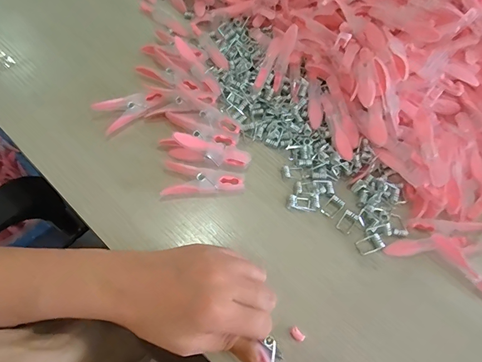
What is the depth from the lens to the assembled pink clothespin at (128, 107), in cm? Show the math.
Edge pixels: (105, 131), (161, 102)
Real size parallel to the image plane ~ 6.6 cm
Size in the image = sqrt((161 - 105)**2 + (131 - 102)**2) = 63 px
Focal length ~ 360 px
Distance = focal length * real size / size in the image = 360 * 6.6 / 63 = 37.7 cm
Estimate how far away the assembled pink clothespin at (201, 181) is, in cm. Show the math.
Edge pixels: (164, 188), (243, 188)
Real size parallel to the image plane ~ 7.6 cm
Size in the image = 243 - 164 = 79 px
Distance = focal length * real size / size in the image = 360 * 7.6 / 79 = 34.6 cm
